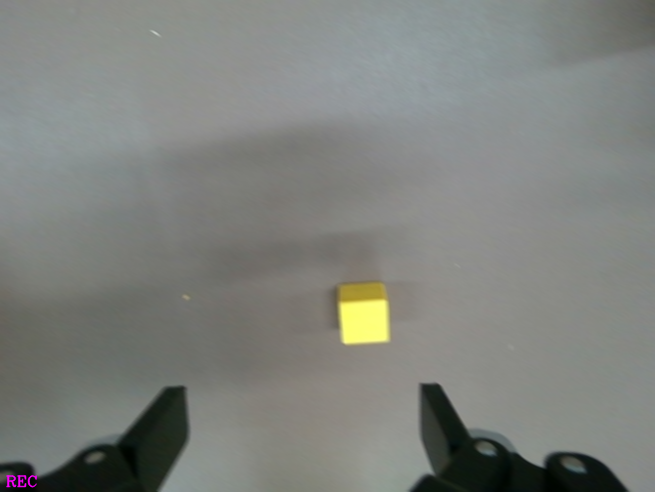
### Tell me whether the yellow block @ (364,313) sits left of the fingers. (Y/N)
N

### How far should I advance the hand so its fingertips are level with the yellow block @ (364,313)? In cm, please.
~24.4 cm

